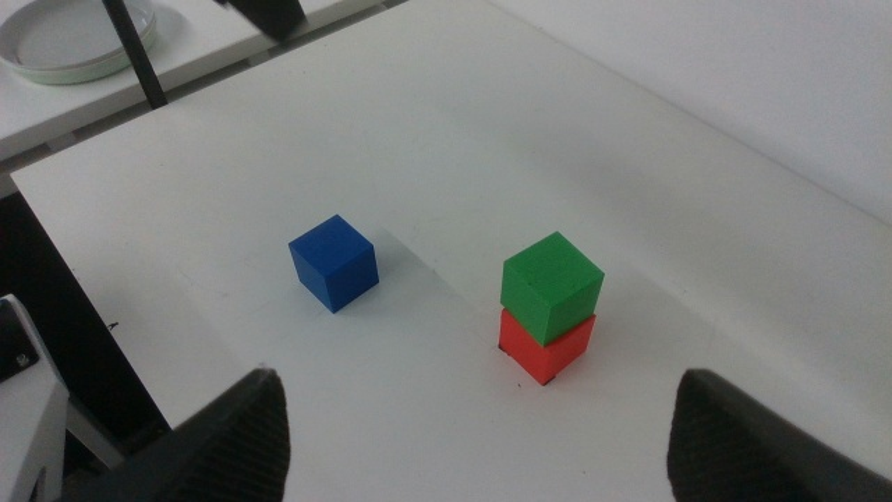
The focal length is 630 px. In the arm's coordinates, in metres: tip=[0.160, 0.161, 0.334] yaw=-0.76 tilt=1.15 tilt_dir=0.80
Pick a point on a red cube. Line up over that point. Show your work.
Red cube: at (540, 360)
Where the gripper would land: below the picture
Error right in the picture ≈ 0.067 m
Error up in the picture ≈ 0.214 m
Picture right, in the arm's axes = (cos(yaw), sin(yaw)) = (cos(-0.76), sin(-0.76)) = (0.725, -0.689)
Picture up, in the arm's axes = (-sin(yaw), cos(yaw)) = (0.689, 0.725)
Move = error right × picture right + error up × picture up = 0.067 × (0.725, -0.689) + 0.214 × (0.689, 0.725) = (0.196, 0.109) m
Target = tip + move = (0.160, 0.161) + (0.196, 0.109) = (0.356, 0.270) m
Distance to move = √(0.196² + 0.109²) = 0.224 m
Already lined up (within 0.02 m)? 0.224 ≥ 0.02, so no
